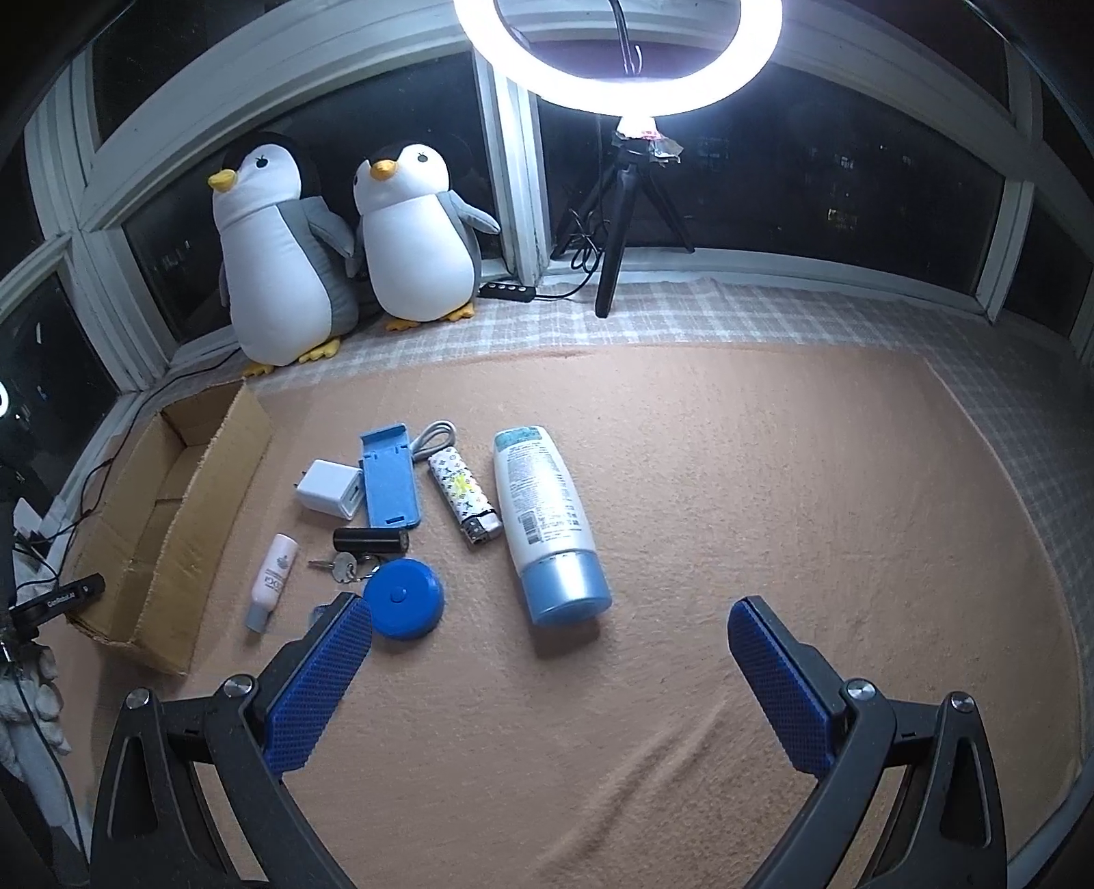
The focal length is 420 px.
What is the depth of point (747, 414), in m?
0.307
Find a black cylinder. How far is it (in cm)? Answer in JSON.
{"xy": [371, 540], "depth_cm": 24.9}
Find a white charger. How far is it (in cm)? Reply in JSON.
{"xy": [330, 489], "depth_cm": 26.8}
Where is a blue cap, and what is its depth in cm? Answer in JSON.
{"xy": [567, 588], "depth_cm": 20.4}
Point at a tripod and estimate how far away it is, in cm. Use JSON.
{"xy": [616, 226], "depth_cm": 36.6}
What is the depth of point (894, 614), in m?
0.190
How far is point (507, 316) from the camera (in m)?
0.435
